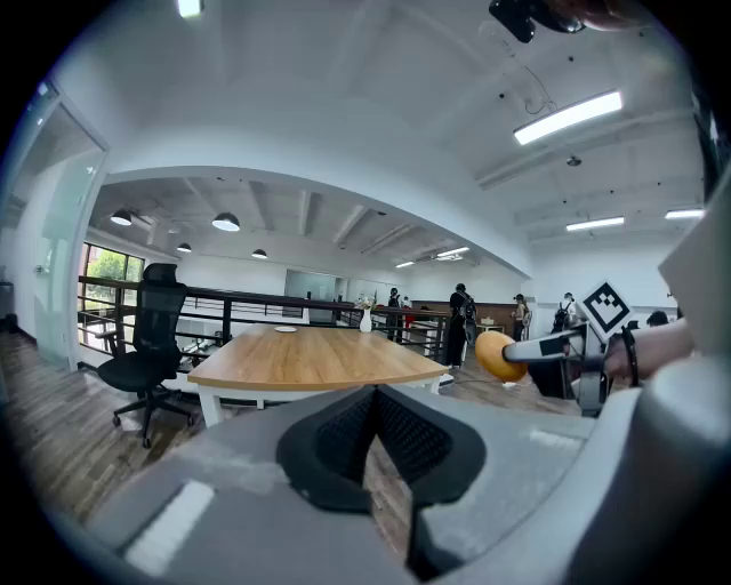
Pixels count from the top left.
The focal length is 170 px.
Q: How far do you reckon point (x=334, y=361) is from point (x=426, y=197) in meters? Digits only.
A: 2.30
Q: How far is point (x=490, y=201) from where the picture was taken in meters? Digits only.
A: 2.77
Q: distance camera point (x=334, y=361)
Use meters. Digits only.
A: 0.72
